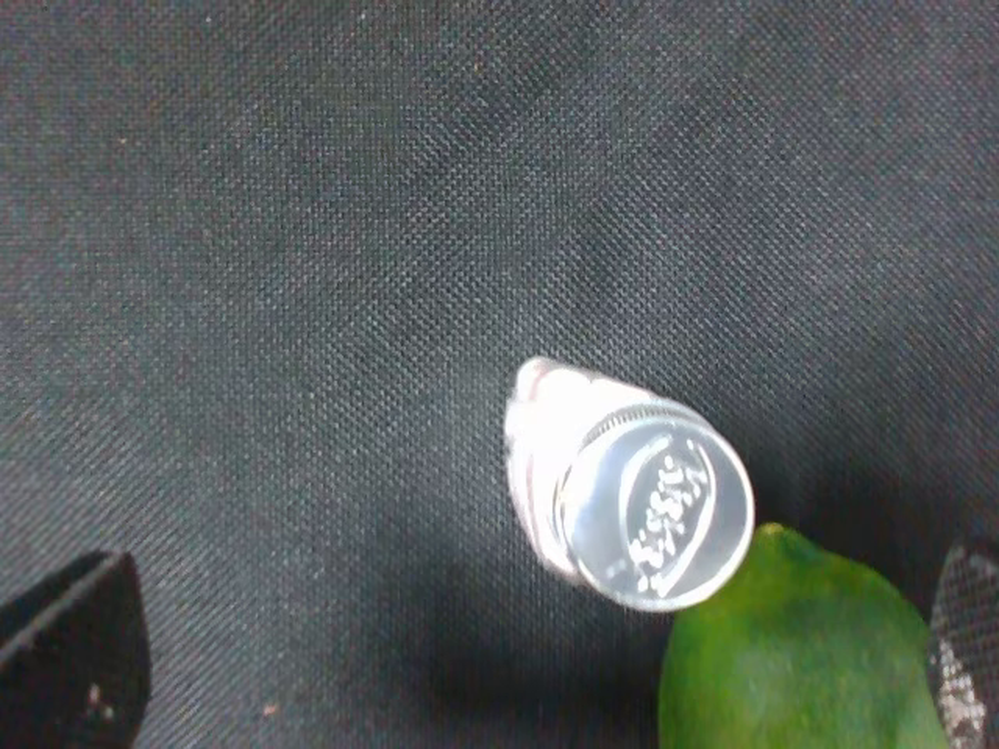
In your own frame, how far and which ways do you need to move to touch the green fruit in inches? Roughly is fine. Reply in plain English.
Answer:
2 in right, 1 in down and 1 in forward from the fingertips.
